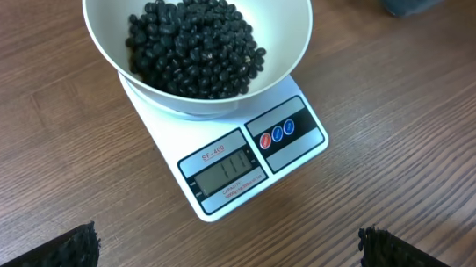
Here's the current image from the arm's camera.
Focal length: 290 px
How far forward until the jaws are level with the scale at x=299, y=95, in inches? 8.4 inches ahead.
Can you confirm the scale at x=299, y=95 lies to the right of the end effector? Yes.
